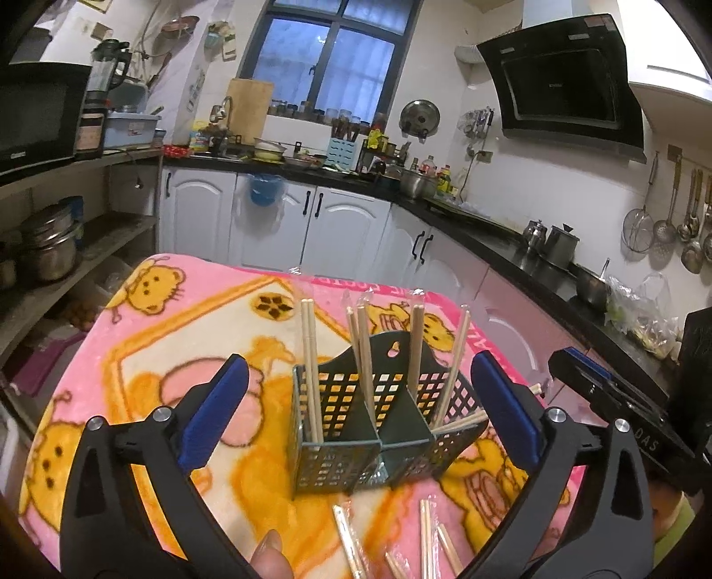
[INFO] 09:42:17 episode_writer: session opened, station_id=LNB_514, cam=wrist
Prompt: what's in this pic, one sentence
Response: A gripper camera view of a kitchen, with a plastic basket holding wrapped chopsticks on a table covered by a pink and yellow cartoon-print cloth.

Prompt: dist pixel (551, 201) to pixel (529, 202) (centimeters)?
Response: 14.1 centimeters.

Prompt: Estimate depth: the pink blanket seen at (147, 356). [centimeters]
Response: 29.2 centimeters.

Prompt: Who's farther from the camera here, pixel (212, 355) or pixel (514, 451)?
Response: Pixel (212, 355).

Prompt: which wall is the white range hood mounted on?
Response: The range hood is black, not white, and it's on the right-hand wall.

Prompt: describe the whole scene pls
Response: A gripper with dark arms and blue pads reaches over a table with a colourful cartoon-print cover, where a dark green basket holds wrapped chopsticks and a few more lie in front. Behind it is a kitchen with white cabinets, a dark countertop full of pots and bottles, and a window. Shelves with a microwave and pots are on the left, and a black range hood and hanging utensils are on the right.

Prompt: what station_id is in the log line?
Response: LNB_514

